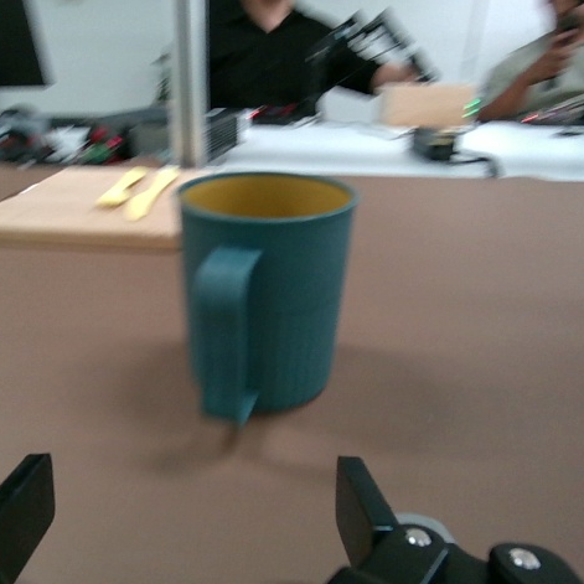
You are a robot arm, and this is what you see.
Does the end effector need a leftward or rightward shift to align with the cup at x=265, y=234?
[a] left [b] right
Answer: [b] right
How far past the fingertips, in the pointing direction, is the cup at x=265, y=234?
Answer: 0.028 meters
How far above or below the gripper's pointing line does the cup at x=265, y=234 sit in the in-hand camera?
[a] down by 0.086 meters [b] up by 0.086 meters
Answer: [b] up by 0.086 meters
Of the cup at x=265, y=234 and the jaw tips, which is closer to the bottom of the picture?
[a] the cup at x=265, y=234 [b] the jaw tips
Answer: [b] the jaw tips
